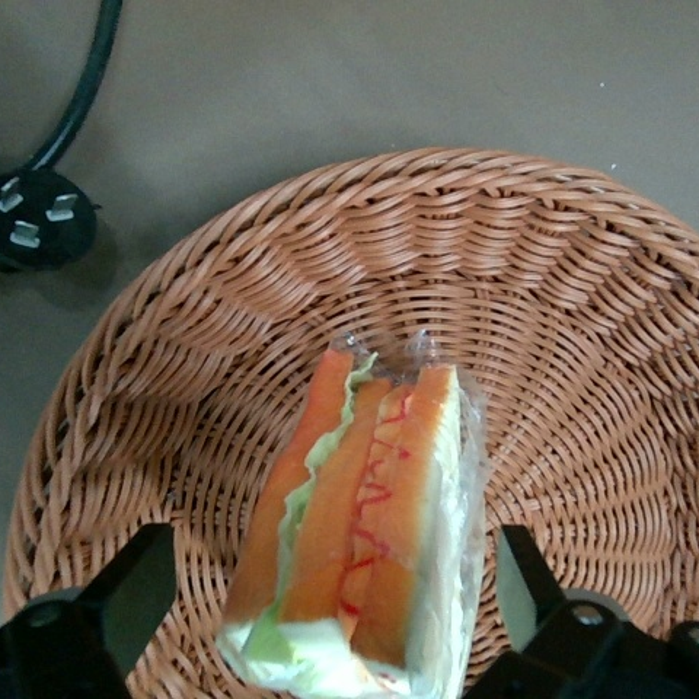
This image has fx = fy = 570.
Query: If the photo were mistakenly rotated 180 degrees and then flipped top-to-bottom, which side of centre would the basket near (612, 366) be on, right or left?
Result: Left.
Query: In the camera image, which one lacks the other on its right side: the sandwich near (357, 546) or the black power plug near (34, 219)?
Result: The sandwich.
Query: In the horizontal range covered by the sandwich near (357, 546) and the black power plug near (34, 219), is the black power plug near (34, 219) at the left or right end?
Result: Left.
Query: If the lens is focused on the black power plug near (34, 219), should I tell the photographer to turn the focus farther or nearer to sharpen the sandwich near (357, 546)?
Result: Nearer.
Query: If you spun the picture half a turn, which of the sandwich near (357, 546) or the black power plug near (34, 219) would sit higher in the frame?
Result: The sandwich.
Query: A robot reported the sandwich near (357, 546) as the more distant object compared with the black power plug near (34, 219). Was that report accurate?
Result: No.
